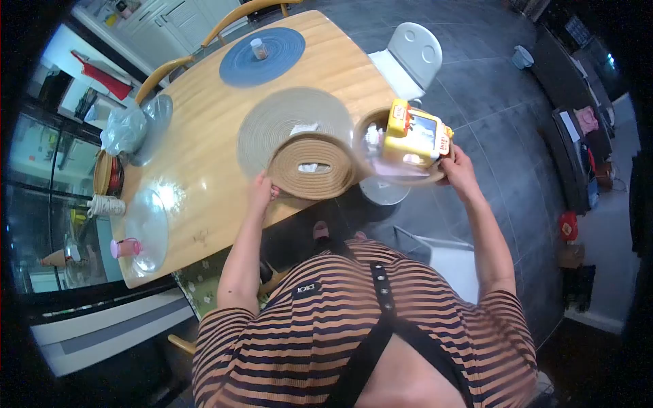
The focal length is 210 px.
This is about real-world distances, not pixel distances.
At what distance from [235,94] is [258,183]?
392 mm

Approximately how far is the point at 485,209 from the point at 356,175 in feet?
1.074

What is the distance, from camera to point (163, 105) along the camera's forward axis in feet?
2.082

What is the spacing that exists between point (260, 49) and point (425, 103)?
1219 millimetres

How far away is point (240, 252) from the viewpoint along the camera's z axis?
1.234ft

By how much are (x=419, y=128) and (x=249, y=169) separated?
457 millimetres

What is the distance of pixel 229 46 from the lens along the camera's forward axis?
650mm

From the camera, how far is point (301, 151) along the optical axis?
0.534m

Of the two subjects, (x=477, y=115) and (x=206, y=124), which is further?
(x=477, y=115)

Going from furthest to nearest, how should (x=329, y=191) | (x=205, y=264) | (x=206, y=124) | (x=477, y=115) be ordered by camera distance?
(x=477, y=115) → (x=205, y=264) → (x=206, y=124) → (x=329, y=191)

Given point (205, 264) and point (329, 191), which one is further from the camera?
point (205, 264)

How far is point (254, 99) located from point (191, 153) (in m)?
0.285

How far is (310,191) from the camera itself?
0.513 meters

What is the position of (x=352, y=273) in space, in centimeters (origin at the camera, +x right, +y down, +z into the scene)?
(3.5, 9.4, 27.6)

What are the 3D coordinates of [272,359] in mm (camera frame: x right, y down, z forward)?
(-50, 141, 148)

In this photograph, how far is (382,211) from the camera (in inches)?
50.04

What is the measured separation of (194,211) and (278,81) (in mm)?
504

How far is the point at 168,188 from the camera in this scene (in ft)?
1.978

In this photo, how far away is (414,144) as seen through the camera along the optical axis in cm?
33.1

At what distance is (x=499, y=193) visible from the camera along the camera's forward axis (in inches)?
44.33

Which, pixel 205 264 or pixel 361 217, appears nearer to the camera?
pixel 205 264

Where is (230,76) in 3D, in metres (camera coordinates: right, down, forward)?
(-0.355, -0.476, 0.609)

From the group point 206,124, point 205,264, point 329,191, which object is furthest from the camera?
point 205,264
